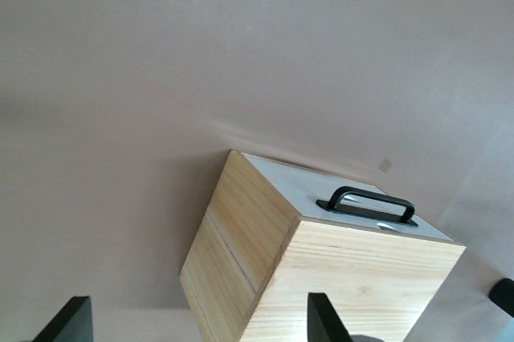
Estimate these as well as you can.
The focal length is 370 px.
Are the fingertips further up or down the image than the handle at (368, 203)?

Down

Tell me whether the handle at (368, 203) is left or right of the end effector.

Right

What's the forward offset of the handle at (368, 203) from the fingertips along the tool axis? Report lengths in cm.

38.3 cm

